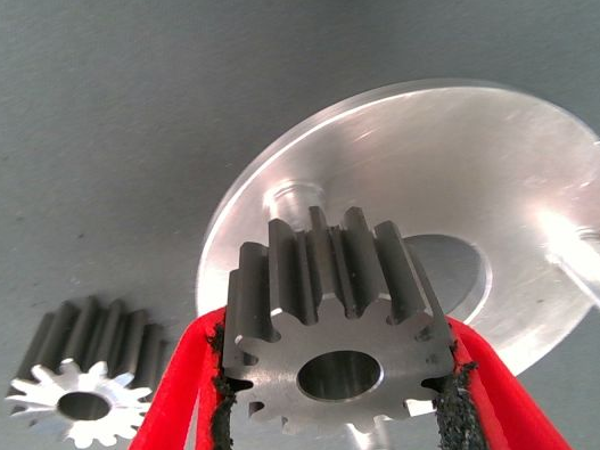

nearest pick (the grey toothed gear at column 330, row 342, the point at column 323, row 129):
The grey toothed gear at column 330, row 342.
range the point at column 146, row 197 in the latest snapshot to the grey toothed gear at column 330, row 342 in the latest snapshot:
3 in.
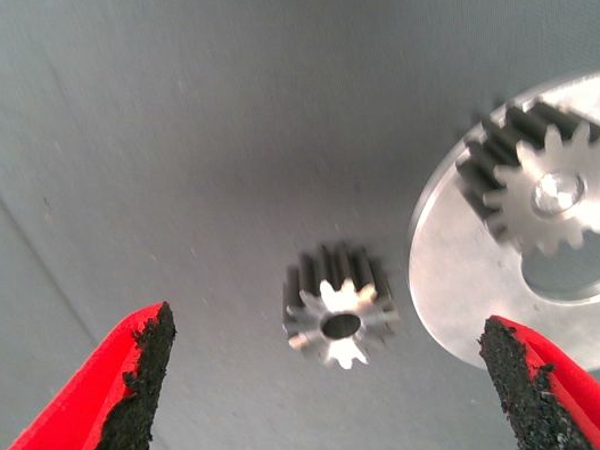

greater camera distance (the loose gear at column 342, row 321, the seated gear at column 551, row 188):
The loose gear.
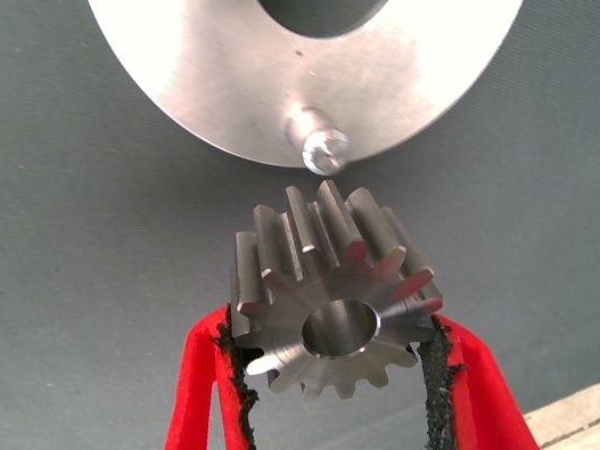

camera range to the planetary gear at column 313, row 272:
3 in.
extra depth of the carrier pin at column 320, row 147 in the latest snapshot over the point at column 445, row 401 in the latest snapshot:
2 in.
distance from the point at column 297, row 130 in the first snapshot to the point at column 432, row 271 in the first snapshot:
3 in.
